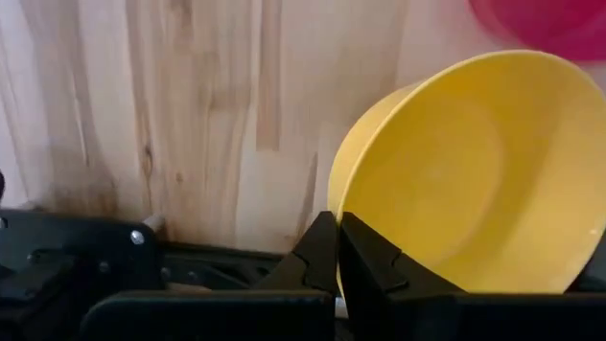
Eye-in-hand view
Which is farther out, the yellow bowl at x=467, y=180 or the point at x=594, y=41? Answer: The point at x=594, y=41 is more distant.
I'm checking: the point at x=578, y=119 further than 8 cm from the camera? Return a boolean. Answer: True
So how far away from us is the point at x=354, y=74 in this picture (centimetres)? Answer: The depth is 20.8 cm.
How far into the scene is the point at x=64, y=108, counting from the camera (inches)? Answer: Roughly 8.8 in.
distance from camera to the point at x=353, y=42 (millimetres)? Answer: Approximately 201 mm.
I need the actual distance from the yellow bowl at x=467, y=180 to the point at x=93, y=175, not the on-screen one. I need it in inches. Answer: It's about 10.3 in.
